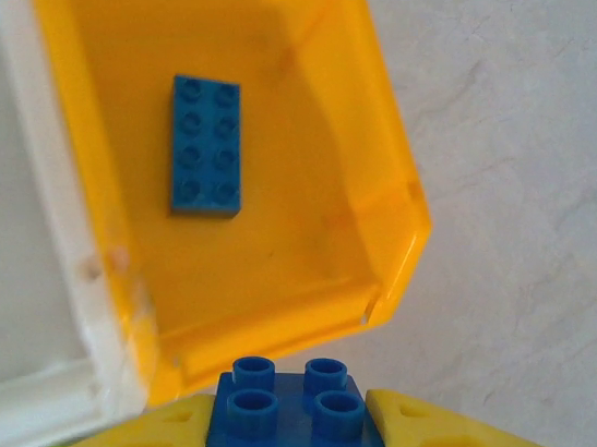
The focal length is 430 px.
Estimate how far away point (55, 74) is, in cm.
12.7
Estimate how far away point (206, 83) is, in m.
0.201
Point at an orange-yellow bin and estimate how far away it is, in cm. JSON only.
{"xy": [311, 265], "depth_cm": 23.2}
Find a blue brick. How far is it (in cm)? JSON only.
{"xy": [206, 106], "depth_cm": 20.0}
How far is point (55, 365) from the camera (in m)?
0.187
